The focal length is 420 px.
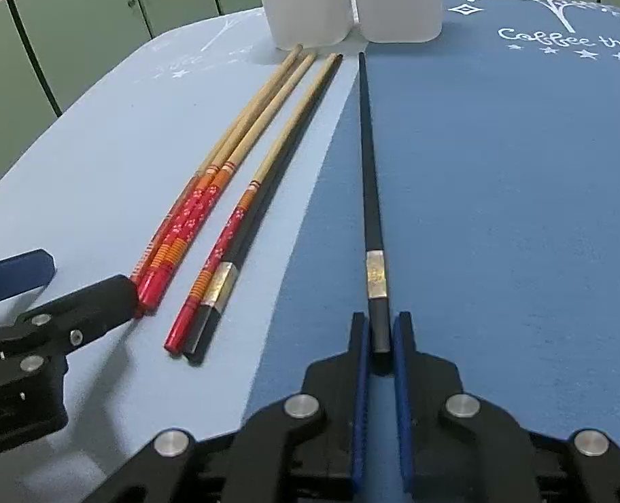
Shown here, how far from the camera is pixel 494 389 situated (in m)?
0.107

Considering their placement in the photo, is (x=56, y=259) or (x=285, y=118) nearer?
(x=56, y=259)

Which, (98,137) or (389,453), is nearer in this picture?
(389,453)

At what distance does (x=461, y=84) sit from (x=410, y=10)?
8.9 cm

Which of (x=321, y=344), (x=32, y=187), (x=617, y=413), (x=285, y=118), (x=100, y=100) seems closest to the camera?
(x=617, y=413)

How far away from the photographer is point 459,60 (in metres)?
0.247

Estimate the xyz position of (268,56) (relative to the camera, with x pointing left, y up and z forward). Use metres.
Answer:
(0.039, 0.160, 0.319)

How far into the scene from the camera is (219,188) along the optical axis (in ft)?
0.658

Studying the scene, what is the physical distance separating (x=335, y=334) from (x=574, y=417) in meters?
0.079

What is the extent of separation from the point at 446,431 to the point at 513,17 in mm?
357

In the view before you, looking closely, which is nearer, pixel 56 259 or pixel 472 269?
pixel 472 269

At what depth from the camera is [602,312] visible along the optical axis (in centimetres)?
11.1

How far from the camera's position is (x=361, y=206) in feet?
0.565

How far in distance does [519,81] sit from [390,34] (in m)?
0.115

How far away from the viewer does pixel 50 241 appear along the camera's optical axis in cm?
21.8

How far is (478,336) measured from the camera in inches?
4.75

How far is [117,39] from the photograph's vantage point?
52.04 inches

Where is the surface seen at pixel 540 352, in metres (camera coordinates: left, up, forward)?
(-0.069, -0.032, 0.110)

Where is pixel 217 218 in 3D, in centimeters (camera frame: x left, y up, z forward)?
(4.3, 1.5, 18.9)

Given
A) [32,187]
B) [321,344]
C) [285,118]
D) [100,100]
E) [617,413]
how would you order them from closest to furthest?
[617,413] → [321,344] → [285,118] → [32,187] → [100,100]

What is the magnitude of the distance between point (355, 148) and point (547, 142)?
0.096m

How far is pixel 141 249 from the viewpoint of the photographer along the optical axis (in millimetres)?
189

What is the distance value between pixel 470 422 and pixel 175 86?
34.3 cm
